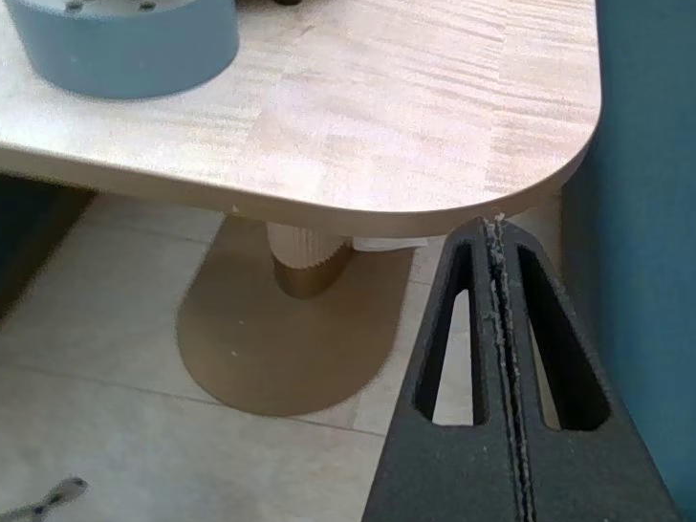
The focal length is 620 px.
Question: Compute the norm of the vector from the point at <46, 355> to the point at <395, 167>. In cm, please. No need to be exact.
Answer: 94

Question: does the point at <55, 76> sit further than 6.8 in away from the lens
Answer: Yes.

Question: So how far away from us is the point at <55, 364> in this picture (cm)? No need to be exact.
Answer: 107

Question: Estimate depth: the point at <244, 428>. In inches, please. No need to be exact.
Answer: 39

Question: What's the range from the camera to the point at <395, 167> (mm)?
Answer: 326

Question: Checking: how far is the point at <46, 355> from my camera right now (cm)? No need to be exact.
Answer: 108

